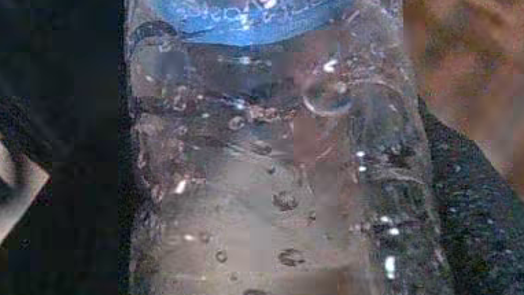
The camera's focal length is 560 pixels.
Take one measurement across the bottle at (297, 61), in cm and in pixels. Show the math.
True size ≈ 4.3 cm
Edge pixels: (129, 66), (408, 59)
Apparent size = √((408 - 129)² + (66 - 59)²) = 279 px
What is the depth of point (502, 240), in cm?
6.2
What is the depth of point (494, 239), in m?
0.062
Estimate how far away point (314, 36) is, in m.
0.080
